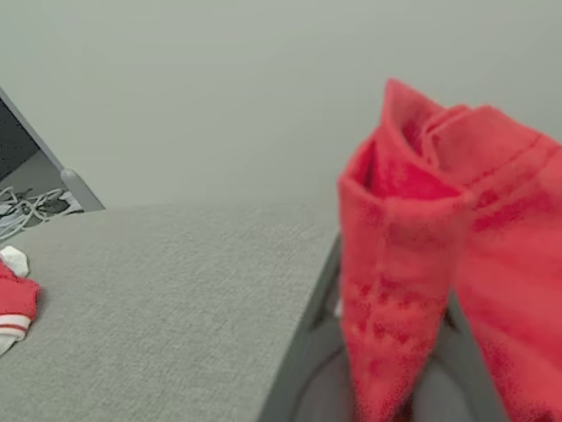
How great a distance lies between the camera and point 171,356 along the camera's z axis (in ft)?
1.073

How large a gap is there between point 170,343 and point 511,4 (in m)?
0.415

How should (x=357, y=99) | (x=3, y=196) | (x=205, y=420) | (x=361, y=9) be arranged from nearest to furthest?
1. (x=205, y=420)
2. (x=361, y=9)
3. (x=357, y=99)
4. (x=3, y=196)

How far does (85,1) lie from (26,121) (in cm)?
36.5

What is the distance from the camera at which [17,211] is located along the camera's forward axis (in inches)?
71.33

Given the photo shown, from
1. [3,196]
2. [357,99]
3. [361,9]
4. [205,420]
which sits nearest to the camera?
[205,420]

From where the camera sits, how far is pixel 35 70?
99.5 cm

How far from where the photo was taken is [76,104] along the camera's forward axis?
1.002 metres

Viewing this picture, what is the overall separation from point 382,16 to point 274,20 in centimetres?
13.4

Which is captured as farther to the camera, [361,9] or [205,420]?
[361,9]

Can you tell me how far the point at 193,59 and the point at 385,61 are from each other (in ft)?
0.906

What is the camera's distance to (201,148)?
0.915 m

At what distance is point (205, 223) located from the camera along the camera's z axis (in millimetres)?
464

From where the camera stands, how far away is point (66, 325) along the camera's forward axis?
412 millimetres

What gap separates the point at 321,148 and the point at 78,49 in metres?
0.384

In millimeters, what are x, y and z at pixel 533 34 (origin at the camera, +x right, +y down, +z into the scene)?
(234, -166, 525)

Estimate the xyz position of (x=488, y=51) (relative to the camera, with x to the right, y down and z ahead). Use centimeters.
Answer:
(20.2, -15.8, 56.1)

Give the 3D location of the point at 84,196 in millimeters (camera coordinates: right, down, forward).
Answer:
(-355, -27, 1183)

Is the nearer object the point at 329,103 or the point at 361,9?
the point at 361,9

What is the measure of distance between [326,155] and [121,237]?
343 mm

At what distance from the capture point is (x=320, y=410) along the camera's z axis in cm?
7.1

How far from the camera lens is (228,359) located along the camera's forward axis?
11.92 inches
